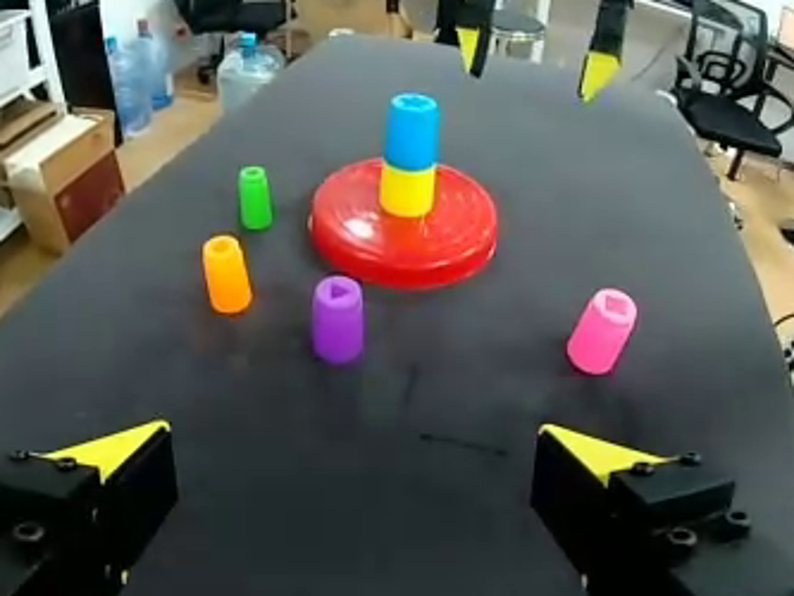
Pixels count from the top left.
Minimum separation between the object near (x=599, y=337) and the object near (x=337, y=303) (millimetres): 150 mm
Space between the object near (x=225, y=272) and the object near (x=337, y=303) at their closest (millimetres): 66 mm
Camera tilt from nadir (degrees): 46 deg
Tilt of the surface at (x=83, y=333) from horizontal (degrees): 0 deg
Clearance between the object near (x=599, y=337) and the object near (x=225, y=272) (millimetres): 243 mm
